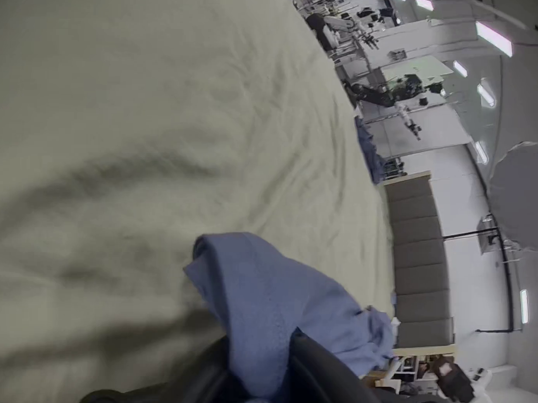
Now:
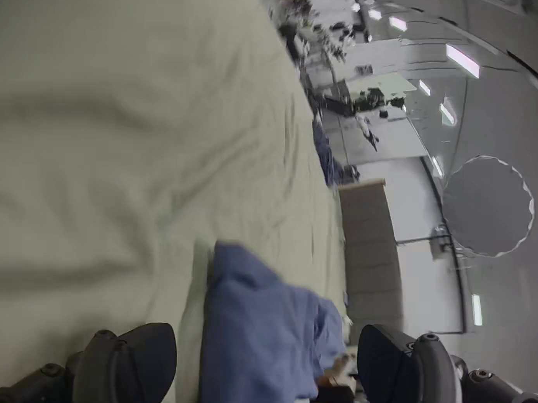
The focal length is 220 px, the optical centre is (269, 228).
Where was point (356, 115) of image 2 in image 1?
[396, 104]
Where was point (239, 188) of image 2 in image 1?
[298, 213]
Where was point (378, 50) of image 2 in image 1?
[409, 33]
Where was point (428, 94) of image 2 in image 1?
[465, 75]
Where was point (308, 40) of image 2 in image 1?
[337, 29]
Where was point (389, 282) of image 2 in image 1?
[436, 280]
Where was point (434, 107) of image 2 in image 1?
[472, 89]
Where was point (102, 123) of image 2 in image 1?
[167, 180]
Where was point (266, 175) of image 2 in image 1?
[320, 192]
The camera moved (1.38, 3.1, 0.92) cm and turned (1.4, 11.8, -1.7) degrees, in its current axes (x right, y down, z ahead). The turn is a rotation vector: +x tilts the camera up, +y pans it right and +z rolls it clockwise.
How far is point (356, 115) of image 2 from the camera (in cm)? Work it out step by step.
Same point in image 1: (396, 104)
Lens distortion: too large to triangulate
Estimated depth ≈ 242.9 cm
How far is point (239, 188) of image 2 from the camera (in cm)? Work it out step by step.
Same point in image 1: (298, 213)
Lens distortion: small
Corrected for the turn = (298, 213) rotated by (-1.4, -11.8, 1.7) degrees = (253, 219)
Disparity in y = 219 - 188 = 31 px
Pixels from centre = 219 - 228 = -9 px
Depth = (focal length * move down - pixels from centre * move ahead) / disparity = (220 * 3.1 - (-9) * 0.92) / 31 = (682 - (-8.28)) / 31 = 690.28 / 31 = 22.3 cm
